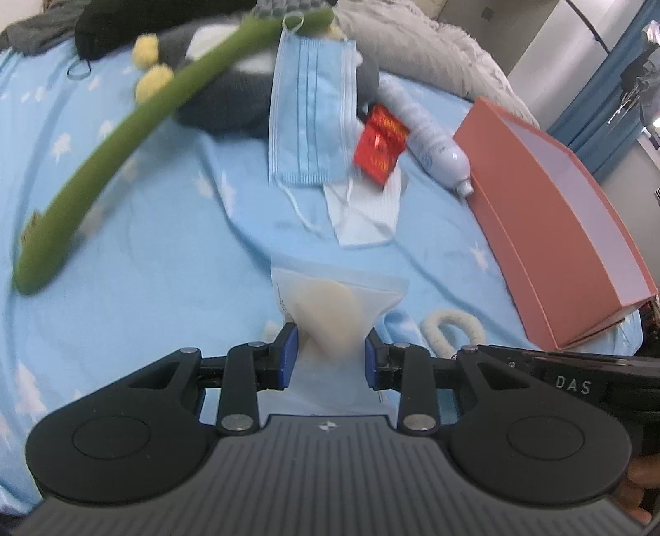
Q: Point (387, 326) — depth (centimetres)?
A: 21.9cm.
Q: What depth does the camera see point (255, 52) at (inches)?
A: 10.5in.
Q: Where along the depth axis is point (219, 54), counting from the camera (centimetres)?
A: 23.4cm.
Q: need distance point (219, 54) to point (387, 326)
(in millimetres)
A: 286mm.
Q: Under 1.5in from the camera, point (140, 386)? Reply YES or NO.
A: NO.
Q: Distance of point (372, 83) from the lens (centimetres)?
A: 36.1cm.
